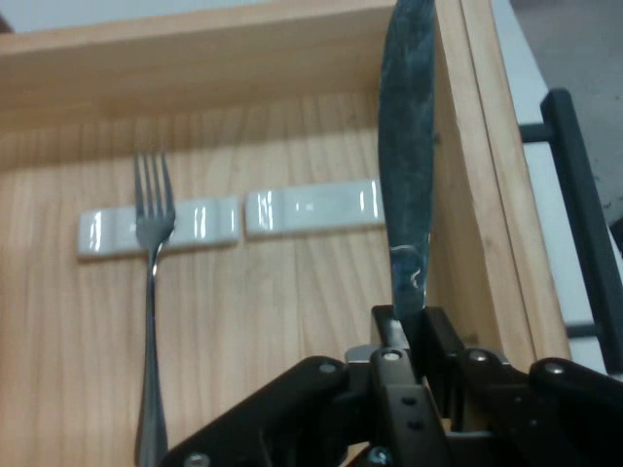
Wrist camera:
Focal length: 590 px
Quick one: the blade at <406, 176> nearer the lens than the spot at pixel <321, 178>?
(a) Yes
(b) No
a
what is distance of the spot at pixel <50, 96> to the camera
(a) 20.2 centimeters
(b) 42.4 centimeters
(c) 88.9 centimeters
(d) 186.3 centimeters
b
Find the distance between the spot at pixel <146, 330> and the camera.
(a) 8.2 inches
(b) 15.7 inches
b
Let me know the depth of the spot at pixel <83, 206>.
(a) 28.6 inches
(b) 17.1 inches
b
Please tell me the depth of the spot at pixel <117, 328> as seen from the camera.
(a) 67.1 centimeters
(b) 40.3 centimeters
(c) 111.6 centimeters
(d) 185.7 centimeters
b
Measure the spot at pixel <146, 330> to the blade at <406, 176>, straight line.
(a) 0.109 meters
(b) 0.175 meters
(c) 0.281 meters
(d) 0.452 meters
c
